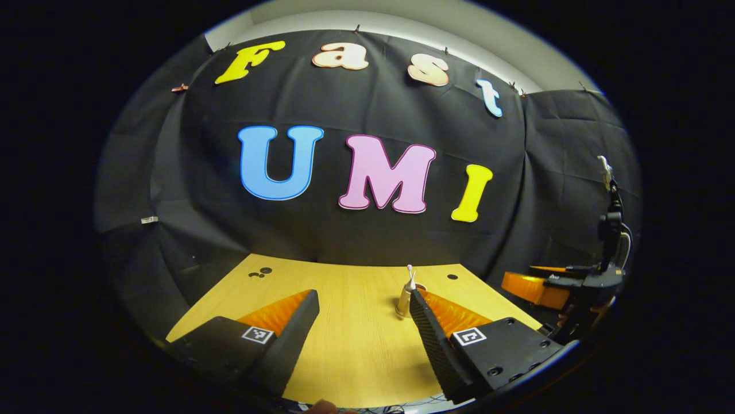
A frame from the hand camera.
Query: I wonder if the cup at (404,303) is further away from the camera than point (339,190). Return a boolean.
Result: False
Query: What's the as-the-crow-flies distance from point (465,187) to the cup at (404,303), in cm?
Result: Around 59.9 centimeters, point to point.
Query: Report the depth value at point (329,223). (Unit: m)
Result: It's 0.719 meters away.
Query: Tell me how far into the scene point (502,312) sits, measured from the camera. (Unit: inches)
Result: Close to 16.7 inches.
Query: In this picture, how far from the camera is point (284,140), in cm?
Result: Looks like 58.1 centimeters.
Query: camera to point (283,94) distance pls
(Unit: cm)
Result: Point (283,94) sits about 51.6 centimeters away.
